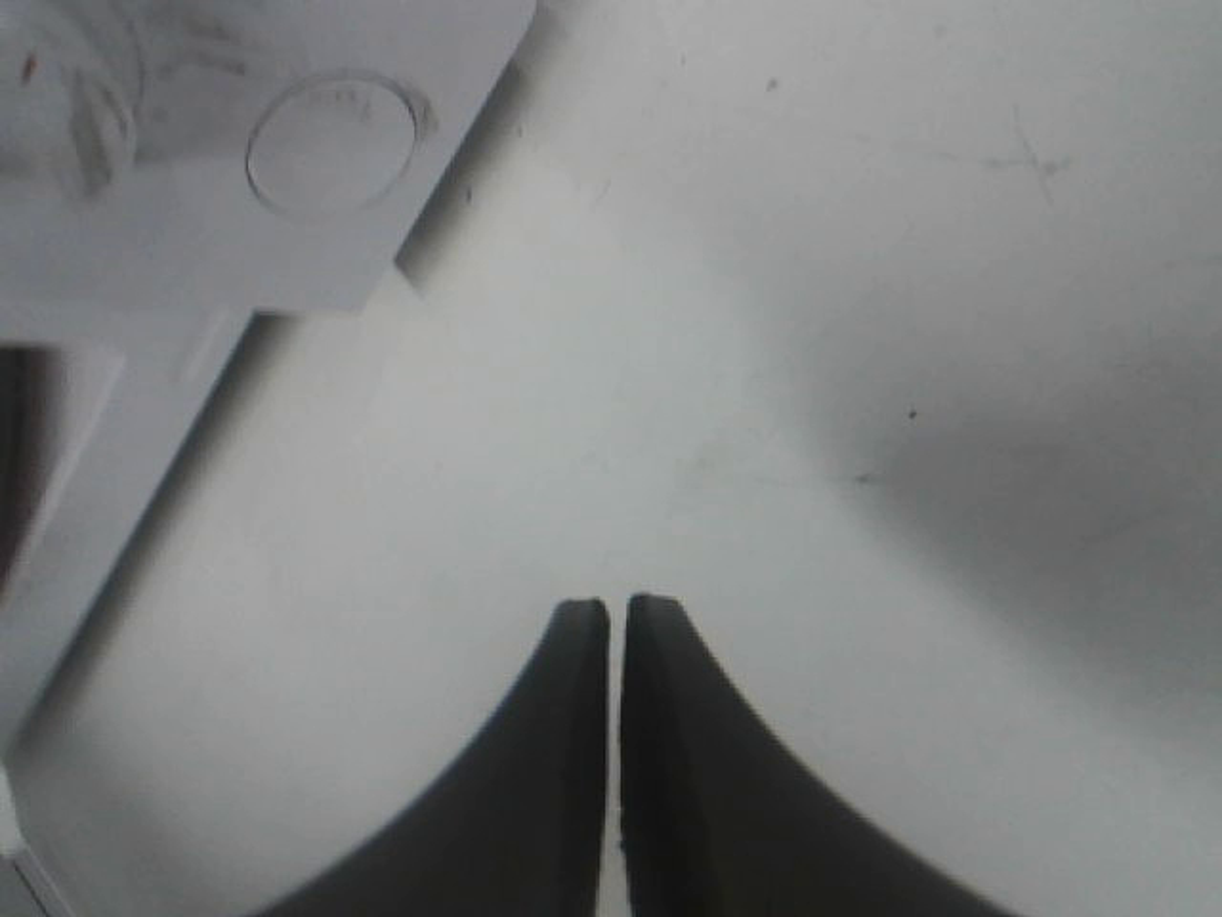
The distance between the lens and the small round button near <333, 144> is 19 centimeters.
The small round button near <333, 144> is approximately 3 centimeters in width.
